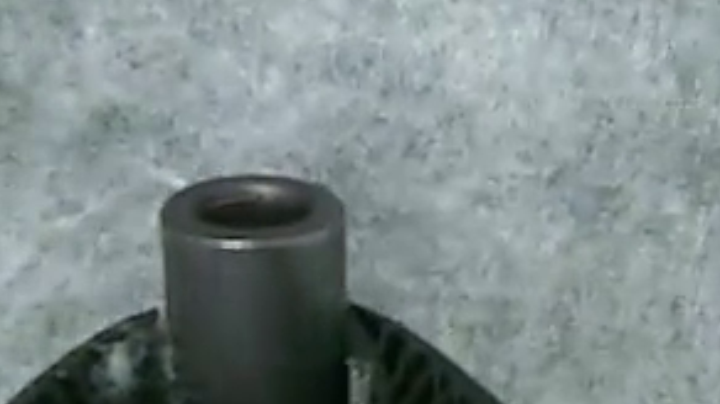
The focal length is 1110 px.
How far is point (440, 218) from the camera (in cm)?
14.5
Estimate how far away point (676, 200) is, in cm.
15.3
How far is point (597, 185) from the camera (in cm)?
15.0
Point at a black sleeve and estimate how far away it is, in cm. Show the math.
Location: (255, 282)
Edge pixels: (175, 364), (345, 358)
Apparent size = √((345 − 175)² + (364 − 358)²) = 170 px
Real size ≈ 1.7 cm
Depth = focal length × real size / apparent size = 1110 × 1.7 / 170 = 11.1 cm
